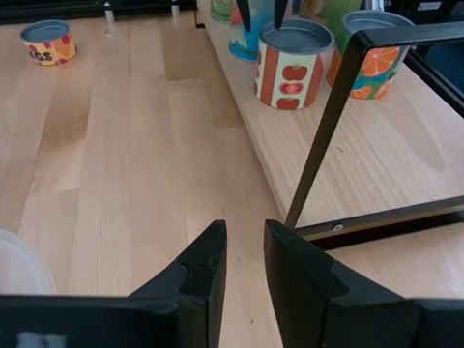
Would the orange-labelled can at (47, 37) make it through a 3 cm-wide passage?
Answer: no
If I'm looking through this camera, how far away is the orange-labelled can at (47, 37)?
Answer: roughly 40.8 cm
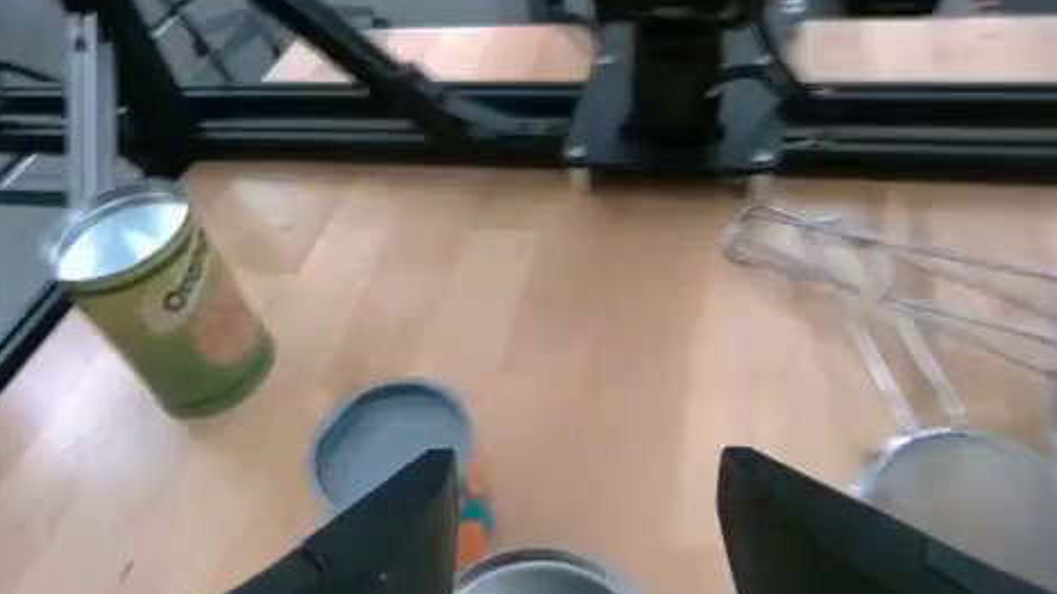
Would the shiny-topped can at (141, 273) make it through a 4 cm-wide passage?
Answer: no
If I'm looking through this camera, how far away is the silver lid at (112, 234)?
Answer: roughly 32.6 cm
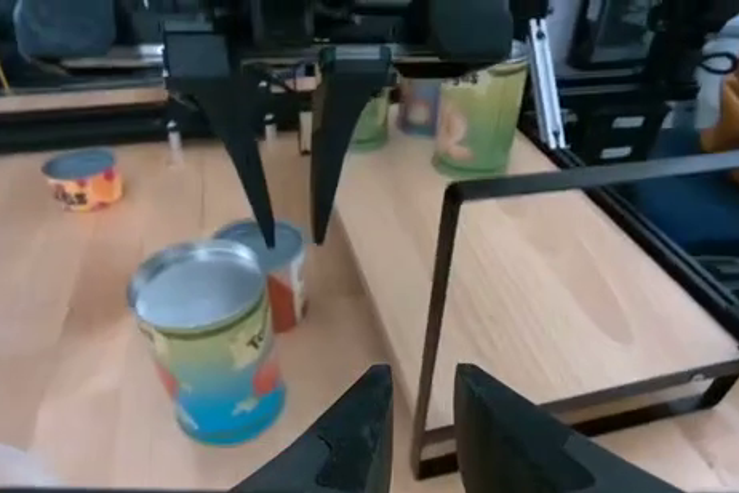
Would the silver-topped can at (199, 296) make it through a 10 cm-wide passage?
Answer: yes
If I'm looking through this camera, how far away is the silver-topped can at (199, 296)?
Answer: roughly 25.3 cm
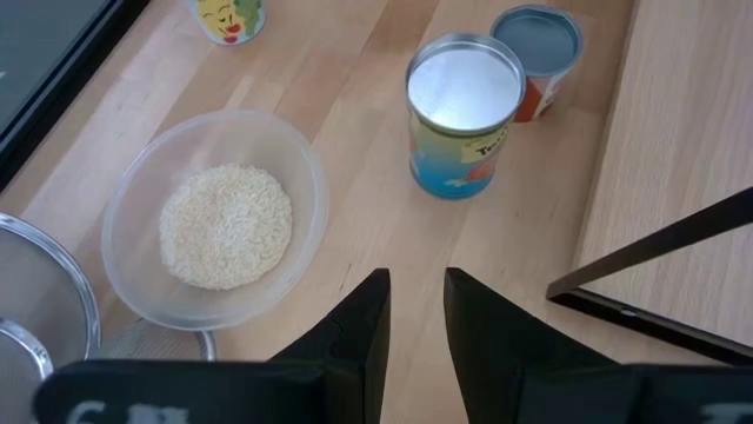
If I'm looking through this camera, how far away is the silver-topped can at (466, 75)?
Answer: roughly 21.9 cm
